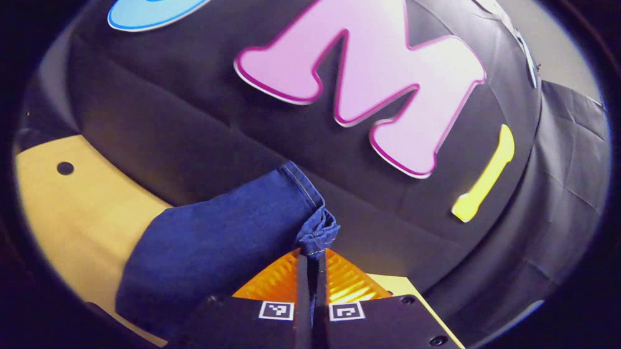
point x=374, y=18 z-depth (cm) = 18.4
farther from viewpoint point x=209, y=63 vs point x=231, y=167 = point x=231, y=167
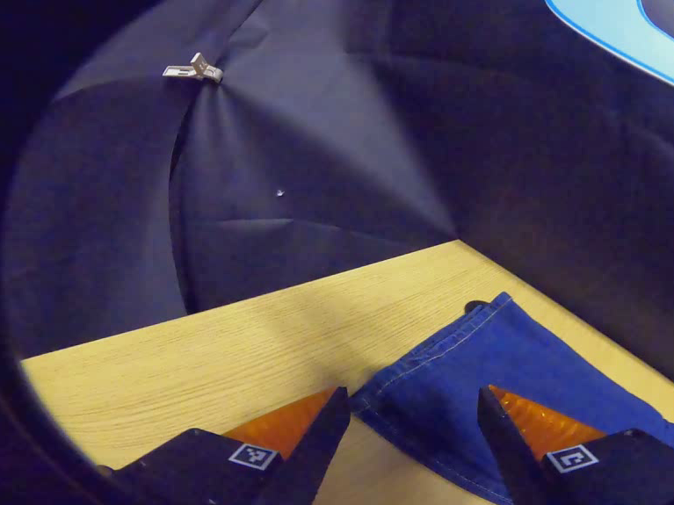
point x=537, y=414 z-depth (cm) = 8.2
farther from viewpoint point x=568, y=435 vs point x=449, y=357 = point x=449, y=357
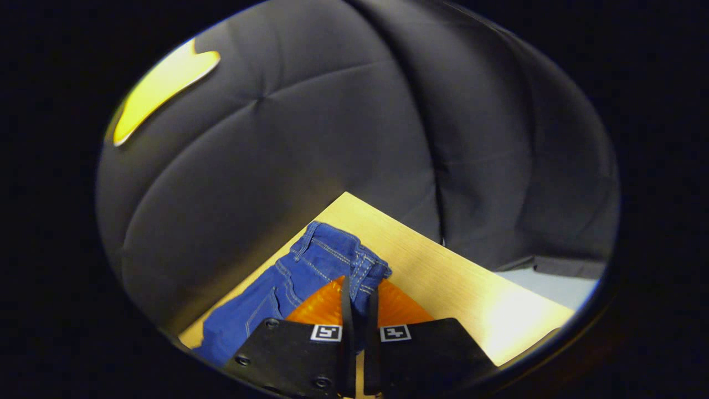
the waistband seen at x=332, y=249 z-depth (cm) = 19.4
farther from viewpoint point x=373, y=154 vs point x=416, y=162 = point x=416, y=162
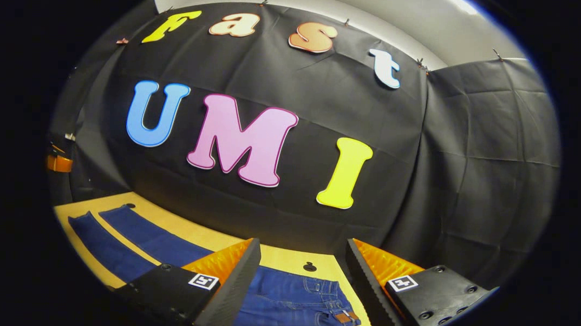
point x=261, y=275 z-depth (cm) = 42.8
